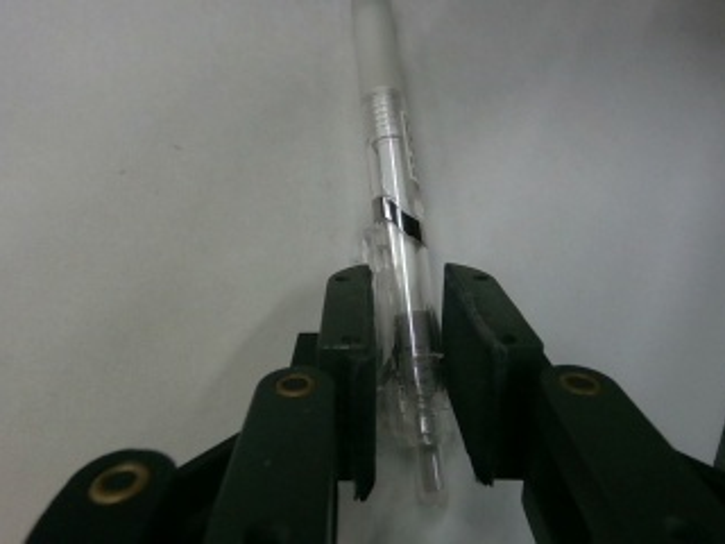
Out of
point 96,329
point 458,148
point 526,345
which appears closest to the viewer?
point 526,345

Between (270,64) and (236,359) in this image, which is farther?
(270,64)

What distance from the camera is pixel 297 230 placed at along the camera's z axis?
0.123m

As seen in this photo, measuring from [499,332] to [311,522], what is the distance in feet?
0.130

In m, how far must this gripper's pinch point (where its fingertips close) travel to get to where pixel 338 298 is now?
0.030

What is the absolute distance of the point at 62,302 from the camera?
0.373 ft

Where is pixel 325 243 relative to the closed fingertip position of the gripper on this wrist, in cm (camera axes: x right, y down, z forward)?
(-2.0, -1.4, 0.9)

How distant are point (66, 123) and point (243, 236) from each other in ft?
0.197

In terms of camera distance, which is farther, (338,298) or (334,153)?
(334,153)

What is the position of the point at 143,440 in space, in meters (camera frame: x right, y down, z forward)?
(-0.046, 0.036, 0.104)

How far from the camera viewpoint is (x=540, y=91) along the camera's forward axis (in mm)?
142

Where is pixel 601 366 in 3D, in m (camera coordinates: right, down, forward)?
(0.056, 0.022, 0.114)

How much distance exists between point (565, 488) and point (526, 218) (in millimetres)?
79

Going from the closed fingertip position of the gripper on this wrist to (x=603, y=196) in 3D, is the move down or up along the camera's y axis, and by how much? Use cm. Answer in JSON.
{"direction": "up", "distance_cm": 2.7}

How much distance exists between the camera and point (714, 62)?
0.149 metres

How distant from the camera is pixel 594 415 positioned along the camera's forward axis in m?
0.062

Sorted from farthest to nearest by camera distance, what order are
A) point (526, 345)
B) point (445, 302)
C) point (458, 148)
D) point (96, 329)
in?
point (458, 148) > point (96, 329) > point (445, 302) > point (526, 345)

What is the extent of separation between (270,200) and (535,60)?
0.091m

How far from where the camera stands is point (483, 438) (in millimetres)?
74

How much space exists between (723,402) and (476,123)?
9.2cm

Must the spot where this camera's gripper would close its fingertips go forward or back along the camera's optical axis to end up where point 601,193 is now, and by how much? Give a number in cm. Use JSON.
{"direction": "forward", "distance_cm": 1.8}

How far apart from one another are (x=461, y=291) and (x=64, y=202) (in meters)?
0.101

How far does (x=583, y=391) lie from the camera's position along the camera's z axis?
0.223 feet

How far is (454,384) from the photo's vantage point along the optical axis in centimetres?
8.5

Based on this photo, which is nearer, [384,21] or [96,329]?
[96,329]

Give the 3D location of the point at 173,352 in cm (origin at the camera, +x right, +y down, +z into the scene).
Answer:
(-4.3, 1.8, 11.1)

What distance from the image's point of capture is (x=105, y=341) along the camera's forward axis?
0.364ft
